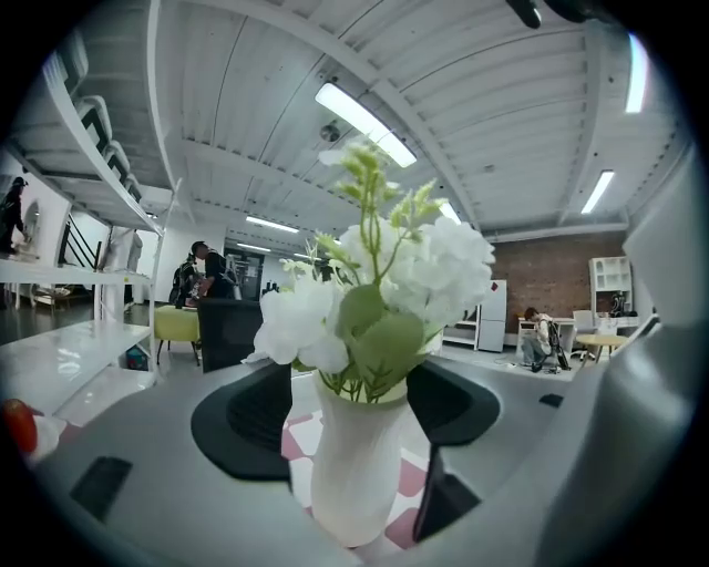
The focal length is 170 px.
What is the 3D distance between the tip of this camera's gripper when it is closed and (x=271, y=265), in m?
5.387

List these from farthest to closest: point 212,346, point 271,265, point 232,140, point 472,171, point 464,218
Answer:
point 271,265
point 464,218
point 472,171
point 232,140
point 212,346

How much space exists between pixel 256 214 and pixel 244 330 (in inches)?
152.27

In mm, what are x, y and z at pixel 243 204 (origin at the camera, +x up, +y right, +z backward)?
(1665, -2488, -3250)

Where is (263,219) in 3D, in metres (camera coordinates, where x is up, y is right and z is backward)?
(1.262, -1.959, -3.324)

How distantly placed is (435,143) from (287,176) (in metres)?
2.202

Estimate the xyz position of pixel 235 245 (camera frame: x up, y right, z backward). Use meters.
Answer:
(0.895, -3.284, -4.111)

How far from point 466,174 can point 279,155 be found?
2.749 meters

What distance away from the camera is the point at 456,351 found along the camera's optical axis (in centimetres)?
303.3

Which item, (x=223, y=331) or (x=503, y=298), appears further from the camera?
(x=503, y=298)

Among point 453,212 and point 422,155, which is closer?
point 422,155

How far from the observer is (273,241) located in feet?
16.497

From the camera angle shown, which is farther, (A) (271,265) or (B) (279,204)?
(A) (271,265)

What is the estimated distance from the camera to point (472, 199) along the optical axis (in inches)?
100.00

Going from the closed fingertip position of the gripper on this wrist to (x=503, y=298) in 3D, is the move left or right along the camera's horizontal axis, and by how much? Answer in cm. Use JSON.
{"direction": "right", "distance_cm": 313.6}

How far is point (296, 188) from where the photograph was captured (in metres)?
2.557

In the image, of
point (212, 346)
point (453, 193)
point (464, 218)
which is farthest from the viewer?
point (464, 218)

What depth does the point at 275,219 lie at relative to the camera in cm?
413.5

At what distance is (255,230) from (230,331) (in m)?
4.438

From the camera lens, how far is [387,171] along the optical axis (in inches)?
87.82

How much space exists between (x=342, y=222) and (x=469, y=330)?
416.0 centimetres

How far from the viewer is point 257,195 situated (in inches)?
116.26

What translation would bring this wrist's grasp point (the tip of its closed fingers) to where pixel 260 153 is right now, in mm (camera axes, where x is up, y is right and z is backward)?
(1812, -1302, -1765)

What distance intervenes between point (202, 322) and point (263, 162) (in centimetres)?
243.1

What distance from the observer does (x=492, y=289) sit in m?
2.949

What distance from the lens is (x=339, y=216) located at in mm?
3867

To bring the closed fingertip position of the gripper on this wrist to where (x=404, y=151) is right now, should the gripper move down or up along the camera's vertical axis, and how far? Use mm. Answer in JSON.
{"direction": "up", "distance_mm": 1354}
